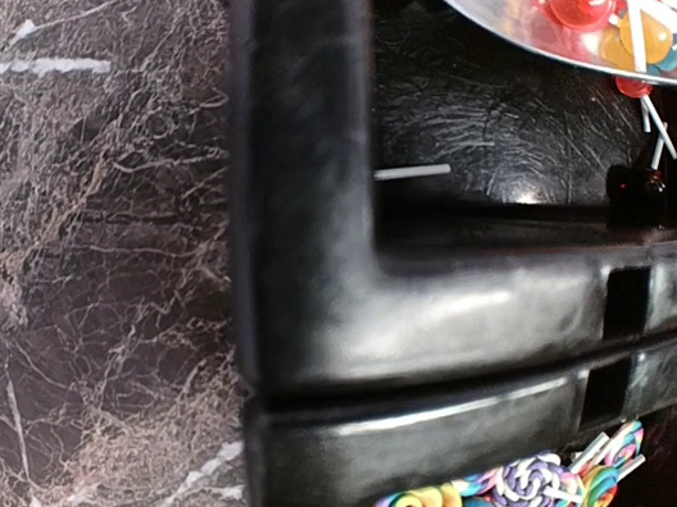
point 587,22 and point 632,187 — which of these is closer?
point 587,22

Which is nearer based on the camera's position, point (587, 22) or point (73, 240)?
point (587, 22)

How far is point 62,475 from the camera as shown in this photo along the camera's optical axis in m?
0.135

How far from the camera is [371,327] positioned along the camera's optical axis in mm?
44

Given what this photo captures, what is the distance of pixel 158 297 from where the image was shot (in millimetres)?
134

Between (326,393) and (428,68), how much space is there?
0.101 metres

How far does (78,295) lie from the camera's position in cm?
13.0

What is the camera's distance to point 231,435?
0.143m

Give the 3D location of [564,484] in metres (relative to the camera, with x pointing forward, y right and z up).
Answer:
(0.125, 0.080, -0.079)

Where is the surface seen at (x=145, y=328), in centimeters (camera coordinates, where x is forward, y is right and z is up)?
(13.4, -6.3, -2.5)

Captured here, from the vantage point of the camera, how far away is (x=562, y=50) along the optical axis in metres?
0.106

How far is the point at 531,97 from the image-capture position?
0.124 meters

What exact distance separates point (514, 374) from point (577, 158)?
4.31 inches

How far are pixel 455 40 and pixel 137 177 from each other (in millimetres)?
107

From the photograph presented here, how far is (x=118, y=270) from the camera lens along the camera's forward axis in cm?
13.1

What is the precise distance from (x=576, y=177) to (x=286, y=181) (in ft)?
0.409

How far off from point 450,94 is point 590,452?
5.12 inches

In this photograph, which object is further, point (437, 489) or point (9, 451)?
point (9, 451)

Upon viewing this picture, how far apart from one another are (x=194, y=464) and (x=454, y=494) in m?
0.092

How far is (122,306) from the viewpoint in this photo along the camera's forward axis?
132mm

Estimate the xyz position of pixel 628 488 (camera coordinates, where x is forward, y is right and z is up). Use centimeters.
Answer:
(13.4, 12.0, -9.4)
